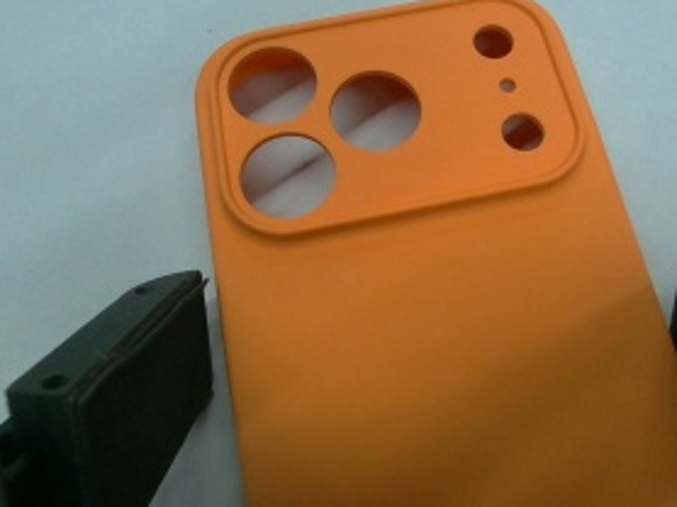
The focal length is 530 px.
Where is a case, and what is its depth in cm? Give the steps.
Position in the image: (439, 313)
Edges: (224, 327), (646, 268)
Apparent span = sqrt((646 - 224)**2 + (327 - 268)**2) = 426 px
Real span ~ 7.3 cm
Distance from the camera = focal length * real span / apparent span = 530 * 7.3 / 426 = 9.1 cm
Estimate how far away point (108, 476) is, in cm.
5.9
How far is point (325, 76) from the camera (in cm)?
10.2
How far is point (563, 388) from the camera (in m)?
0.083
